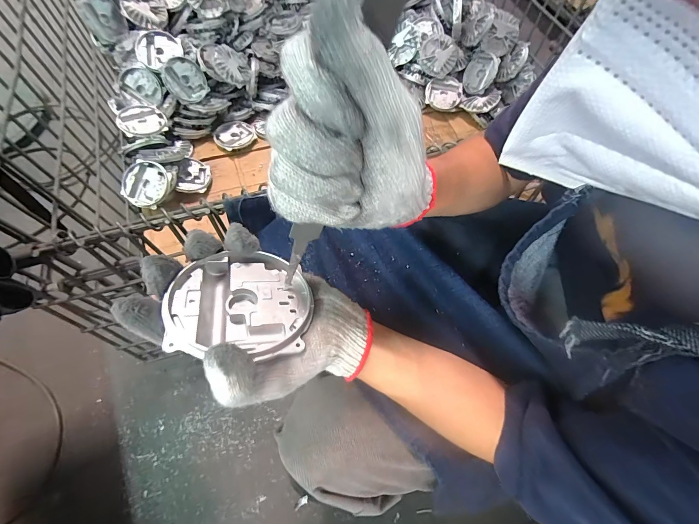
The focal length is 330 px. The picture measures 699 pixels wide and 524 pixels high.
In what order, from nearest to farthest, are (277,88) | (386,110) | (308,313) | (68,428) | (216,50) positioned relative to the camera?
(386,110)
(308,313)
(68,428)
(216,50)
(277,88)

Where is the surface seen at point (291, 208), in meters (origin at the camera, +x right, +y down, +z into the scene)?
(-0.036, -0.033, 0.203)

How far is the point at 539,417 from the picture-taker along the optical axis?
0.925 ft

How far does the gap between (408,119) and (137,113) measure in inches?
37.75

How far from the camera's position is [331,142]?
17.4 cm

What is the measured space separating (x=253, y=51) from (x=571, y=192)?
3.537ft

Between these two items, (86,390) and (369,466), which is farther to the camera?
(86,390)

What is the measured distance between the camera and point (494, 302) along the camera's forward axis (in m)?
0.461

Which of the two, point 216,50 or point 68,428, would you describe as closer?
point 68,428

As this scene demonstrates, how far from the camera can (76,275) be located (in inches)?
17.59

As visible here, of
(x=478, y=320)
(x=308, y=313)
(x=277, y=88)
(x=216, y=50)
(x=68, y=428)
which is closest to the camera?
(x=308, y=313)

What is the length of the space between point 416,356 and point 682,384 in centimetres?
17.4

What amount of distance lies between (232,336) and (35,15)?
90.8 cm

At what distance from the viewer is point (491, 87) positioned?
3.068 feet

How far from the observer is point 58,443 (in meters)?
0.712

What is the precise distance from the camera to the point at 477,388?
1.027 feet

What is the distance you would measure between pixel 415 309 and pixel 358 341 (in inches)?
5.44

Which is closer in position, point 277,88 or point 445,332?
point 445,332

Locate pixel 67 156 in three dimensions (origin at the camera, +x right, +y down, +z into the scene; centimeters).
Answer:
(-55.4, -20.7, 64.0)

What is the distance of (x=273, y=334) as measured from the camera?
0.810 ft

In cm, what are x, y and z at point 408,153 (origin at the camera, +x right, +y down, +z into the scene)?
(3.5, -6.3, 18.9)

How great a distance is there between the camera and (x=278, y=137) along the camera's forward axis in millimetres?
171

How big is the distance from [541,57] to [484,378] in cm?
98.4
